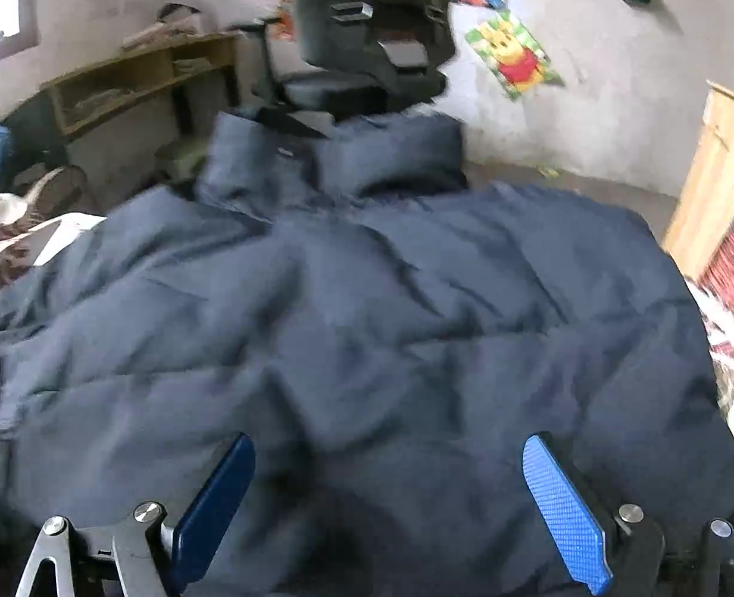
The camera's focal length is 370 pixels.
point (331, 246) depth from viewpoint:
20.1cm
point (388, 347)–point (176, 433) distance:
9.1cm
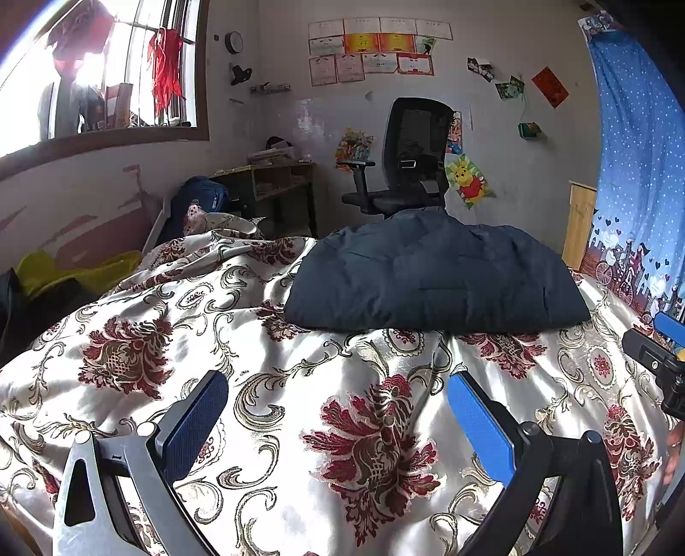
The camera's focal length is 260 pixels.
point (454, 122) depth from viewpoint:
154.1cm
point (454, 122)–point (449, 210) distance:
71.8cm
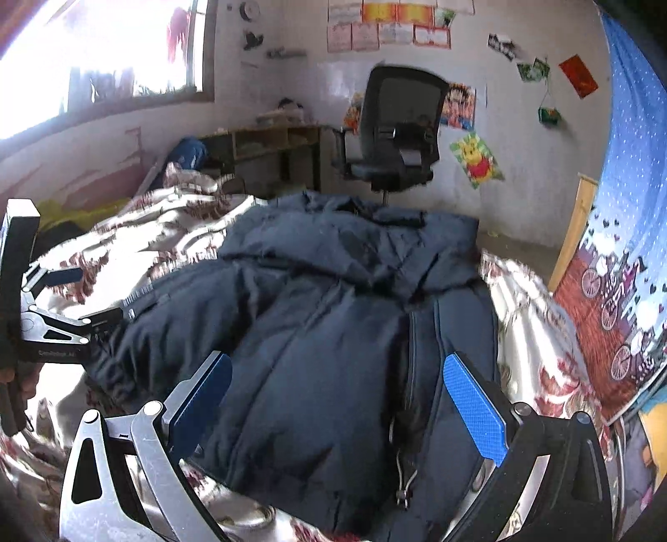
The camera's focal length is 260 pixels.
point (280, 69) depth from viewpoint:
154.1cm
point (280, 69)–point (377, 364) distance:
231.9cm
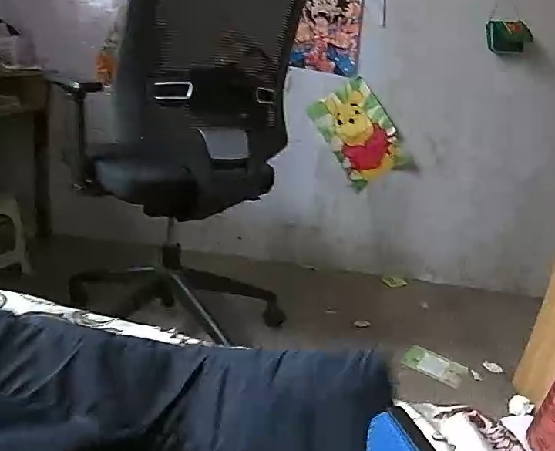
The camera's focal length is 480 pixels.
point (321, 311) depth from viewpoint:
161.2cm
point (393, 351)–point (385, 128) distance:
87.4cm
